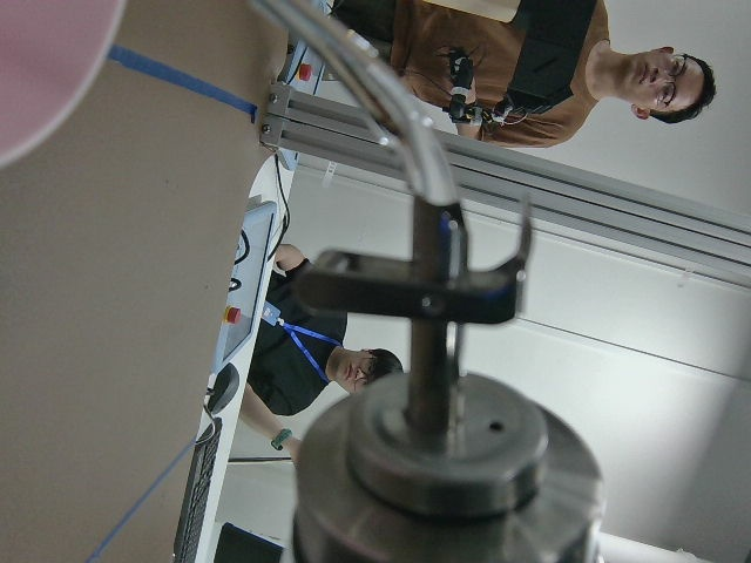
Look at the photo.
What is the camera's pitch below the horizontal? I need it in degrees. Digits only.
1
